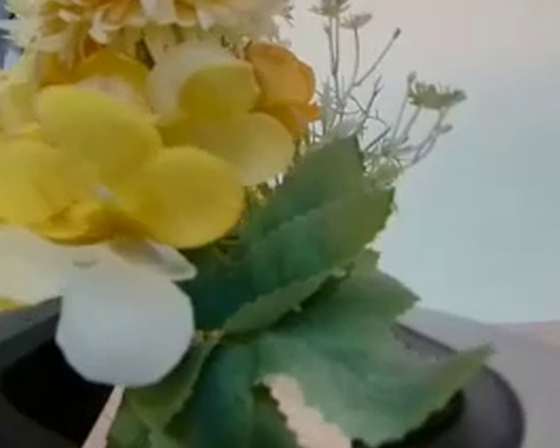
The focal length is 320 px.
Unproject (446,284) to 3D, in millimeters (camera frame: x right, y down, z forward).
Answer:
(426, 164, 819)

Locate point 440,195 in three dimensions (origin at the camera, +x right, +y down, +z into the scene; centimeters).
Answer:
(40.2, -5.8, 78.6)

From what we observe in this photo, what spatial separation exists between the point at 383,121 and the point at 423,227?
0.947ft

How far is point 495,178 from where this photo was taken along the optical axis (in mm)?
703

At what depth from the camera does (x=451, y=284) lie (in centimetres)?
81.3

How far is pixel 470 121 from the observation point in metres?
0.70

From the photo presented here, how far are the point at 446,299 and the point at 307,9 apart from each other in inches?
36.07

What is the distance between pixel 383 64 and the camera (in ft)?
2.58

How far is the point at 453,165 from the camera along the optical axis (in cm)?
75.2

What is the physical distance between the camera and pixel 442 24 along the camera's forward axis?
0.67m

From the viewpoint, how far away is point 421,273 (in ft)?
2.80

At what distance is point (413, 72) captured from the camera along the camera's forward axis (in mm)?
739

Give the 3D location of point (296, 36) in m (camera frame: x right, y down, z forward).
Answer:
(0.073, -0.587, 0.910)

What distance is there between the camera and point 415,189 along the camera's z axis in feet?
2.69
